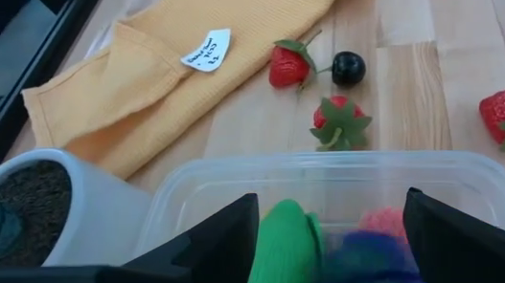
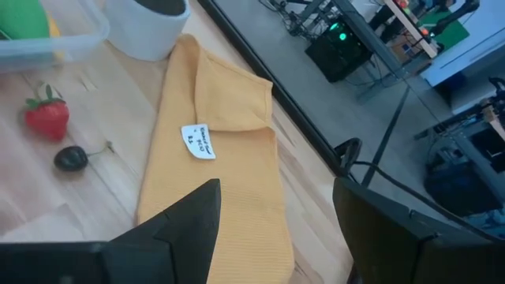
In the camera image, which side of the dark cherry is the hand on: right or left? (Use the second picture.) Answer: Right.
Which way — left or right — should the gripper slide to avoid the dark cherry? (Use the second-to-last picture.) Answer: Left.
